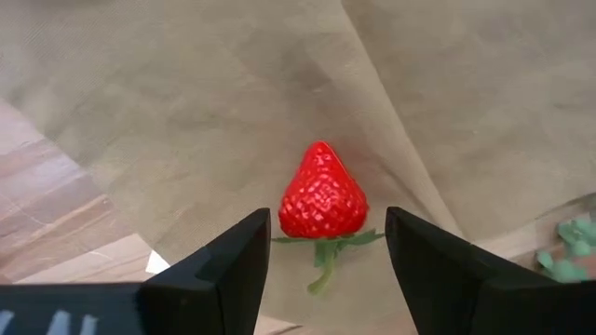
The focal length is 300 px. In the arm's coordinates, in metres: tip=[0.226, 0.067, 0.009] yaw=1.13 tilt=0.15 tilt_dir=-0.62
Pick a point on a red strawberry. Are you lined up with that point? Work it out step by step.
Red strawberry: at (322, 195)
Going straight down, the gripper lands at: (332, 218)
Gap right in the image ≈ -0.005 m
Gap up in the image ≈ 0.014 m
Image right, in the arm's axes = (cos(yaw), sin(yaw)) = (cos(1.13), sin(1.13)) = (0.427, 0.904)
Image up, in the arm's axes = (-sin(yaw), cos(yaw)) = (-0.904, 0.427)
Move = gap right × image right + gap up × image up = -0.005 × (0.427, 0.904) + 0.014 × (-0.904, 0.427) = (-0.015, 0.001) m
New position = tip + move = (0.226, 0.067) + (-0.015, 0.001) = (0.211, 0.068) m
Distance to move = √((-0.015)² + 0.001²) = 0.015 m
Lined up (within 0.02 m)? 0.015 < 0.02, so yes
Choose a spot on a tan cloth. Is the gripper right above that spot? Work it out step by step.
Tan cloth: at (186, 112)
Going straight down, the gripper lands at: (332, 218)
Gap right in the image ≈ -0.050 m
Gap up in the image ≈ 0.037 m
Image right, in the arm's axes = (cos(yaw), sin(yaw)) = (cos(1.13), sin(1.13)) = (0.427, 0.904)
Image up, in the arm's axes = (-sin(yaw), cos(yaw)) = (-0.904, 0.427)
Move = gap right × image right + gap up × image up = -0.050 × (0.427, 0.904) + 0.037 × (-0.904, 0.427) = (-0.055, -0.029) m
New position = tip + move = (0.226, 0.067) + (-0.055, -0.029) = (0.171, 0.038) m
Distance to move = √((-0.055)² + (-0.029)²) = 0.062 m
Lined up (within 0.02 m)? 0.062 ≥ 0.02, so no
